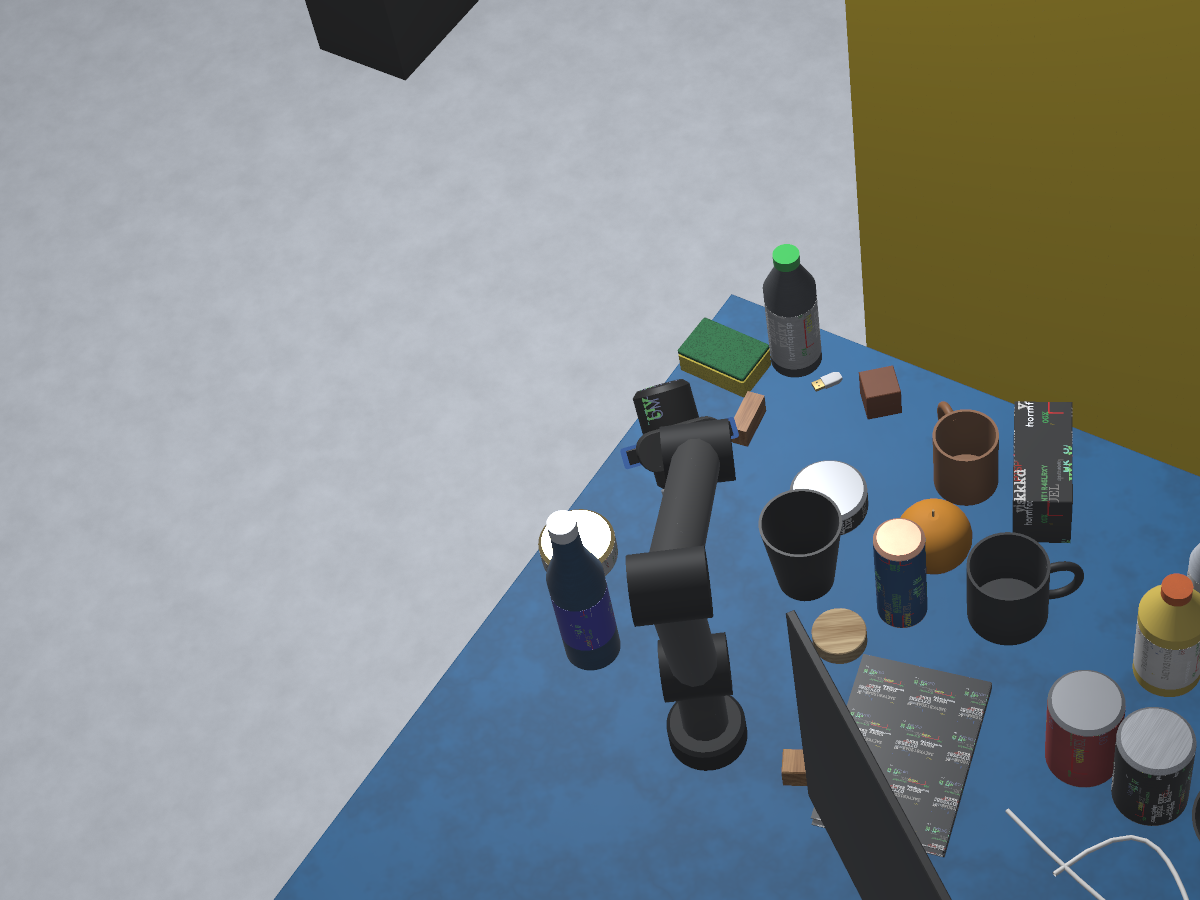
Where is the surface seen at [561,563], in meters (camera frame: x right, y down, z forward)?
(-0.039, 0.114, 2.228)

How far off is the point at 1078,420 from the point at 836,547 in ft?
2.651

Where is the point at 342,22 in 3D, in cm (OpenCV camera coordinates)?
(-45.6, -75.7, 392.1)

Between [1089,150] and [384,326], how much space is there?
4.498ft

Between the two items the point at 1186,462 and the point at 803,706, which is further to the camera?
the point at 1186,462

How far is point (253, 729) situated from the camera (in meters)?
3.164

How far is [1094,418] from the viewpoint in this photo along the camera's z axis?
2.977 m

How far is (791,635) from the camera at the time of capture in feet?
6.087

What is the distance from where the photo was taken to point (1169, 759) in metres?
2.083

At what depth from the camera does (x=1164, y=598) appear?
215.2 cm

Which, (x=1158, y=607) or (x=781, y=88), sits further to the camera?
(x=781, y=88)

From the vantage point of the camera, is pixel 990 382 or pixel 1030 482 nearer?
pixel 1030 482

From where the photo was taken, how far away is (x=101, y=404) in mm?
3581

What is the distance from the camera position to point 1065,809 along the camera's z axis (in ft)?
7.175

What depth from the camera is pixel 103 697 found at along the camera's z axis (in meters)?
3.233

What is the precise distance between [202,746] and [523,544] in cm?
55.2

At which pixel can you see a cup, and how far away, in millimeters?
(799, 535), 2386 millimeters

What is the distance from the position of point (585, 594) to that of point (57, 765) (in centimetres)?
123.5

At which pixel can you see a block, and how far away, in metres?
[749, 417], 2.502 metres
